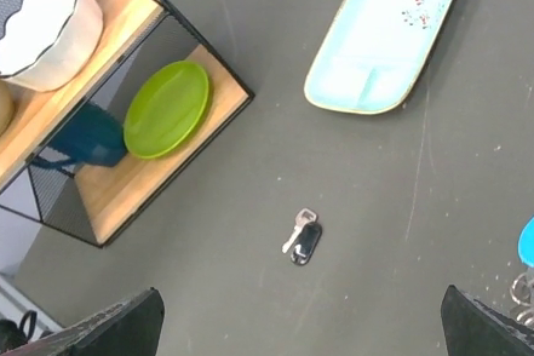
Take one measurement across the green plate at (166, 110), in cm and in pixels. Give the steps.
Physical size ≈ 15.0 cm
Opposite edges: (128, 148), (205, 71)
Size in the image = √((205 − 128)² + (148 − 71)²) = 109 px
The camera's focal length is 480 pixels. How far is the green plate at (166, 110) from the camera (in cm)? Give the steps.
Depth = focal length × physical size ÷ size in the image = 480 × 15.0 ÷ 109 = 66.1 cm
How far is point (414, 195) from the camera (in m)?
0.461
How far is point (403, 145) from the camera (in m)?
0.487
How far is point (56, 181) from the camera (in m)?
0.705
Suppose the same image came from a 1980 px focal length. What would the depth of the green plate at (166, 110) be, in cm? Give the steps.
Depth = focal length × physical size ÷ size in the image = 1980 × 15.0 ÷ 109 = 272.5 cm
